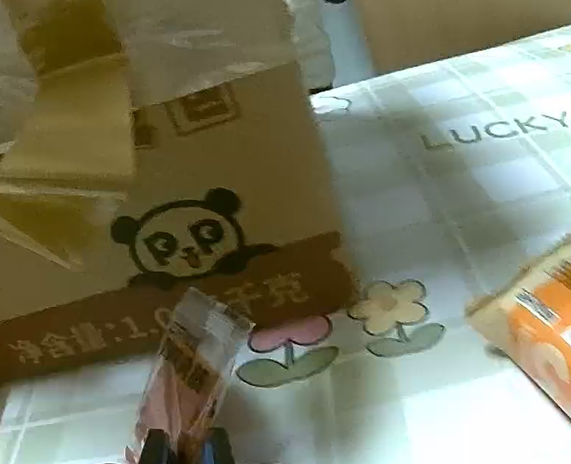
Input: How far away from the viewer does the upright sachet @ (194, 372) sit?
1: 267 mm
2: 136 mm
3: 1029 mm
4: 524 mm
Output: 2: 136 mm
Input: The desk @ (544, 184) is less than 100 mm from camera, true?
1: No
2: Yes
Output: 1: No
Input: What is the depth value of pixel (130, 399)?
1: 204 mm
2: 140 mm
3: 298 mm
4: 434 mm
Output: 1: 204 mm
Input: Quick one: depth of pixel (142, 263)?
1: 376 mm
2: 196 mm
Output: 2: 196 mm
Input: camera to pixel (226, 141) longer than camera to pixel (54, 345)?
1: No
2: Yes
Output: 1: No
Input: Depth reading at pixel (277, 400)?
1: 131 mm
2: 264 mm
3: 92 mm
4: 186 mm
Output: 4: 186 mm
Input: Say how far the upright sachet @ (194, 372) is from pixel (142, 263).
1: 51 mm
2: 71 mm
Output: 2: 71 mm
